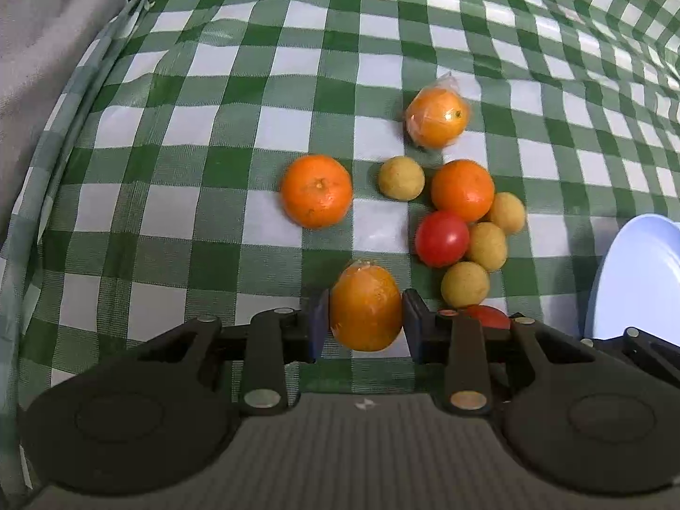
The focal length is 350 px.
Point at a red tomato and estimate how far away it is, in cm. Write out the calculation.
Pixel: (441, 238)
Endpoints: (414, 239), (469, 239)
Span in the image = 469 - 414 = 55 px
Physical span ≈ 3.1 cm
Depth = focal length · physical span / span in the image = 350 · 3.1 / 55 = 19.7 cm
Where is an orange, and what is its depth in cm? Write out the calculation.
Pixel: (315, 189)
Endpoints: (309, 155), (323, 226)
Span in the image = √((323 - 309)² + (226 - 155)²) = 72 px
Physical span ≈ 3.7 cm
Depth = focal length · physical span / span in the image = 350 · 3.7 / 72 = 18.0 cm
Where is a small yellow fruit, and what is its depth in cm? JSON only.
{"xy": [464, 285], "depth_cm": 17.9}
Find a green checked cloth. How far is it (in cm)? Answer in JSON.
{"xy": [592, 29], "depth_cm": 32.9}
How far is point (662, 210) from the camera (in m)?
0.250
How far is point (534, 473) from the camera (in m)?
0.038
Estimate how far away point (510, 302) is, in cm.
19.9
